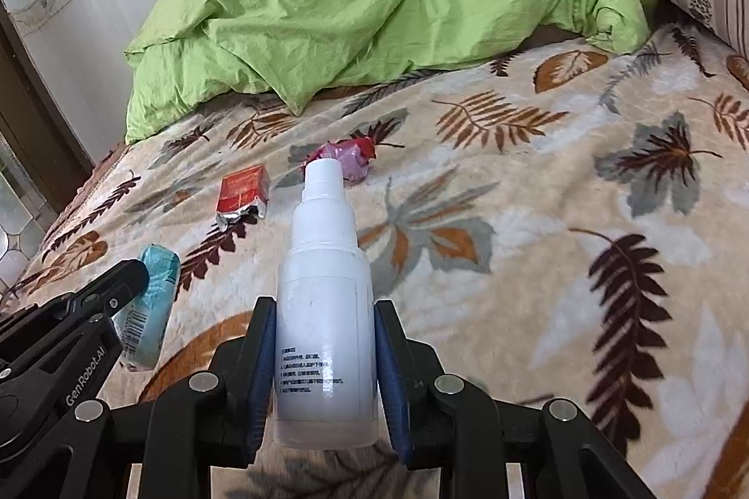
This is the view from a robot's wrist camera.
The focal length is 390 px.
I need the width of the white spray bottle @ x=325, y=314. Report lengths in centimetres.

2.8 centimetres

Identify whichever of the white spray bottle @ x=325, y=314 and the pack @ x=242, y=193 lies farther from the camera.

the pack

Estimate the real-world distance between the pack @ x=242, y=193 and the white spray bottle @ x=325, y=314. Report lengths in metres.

0.340 metres

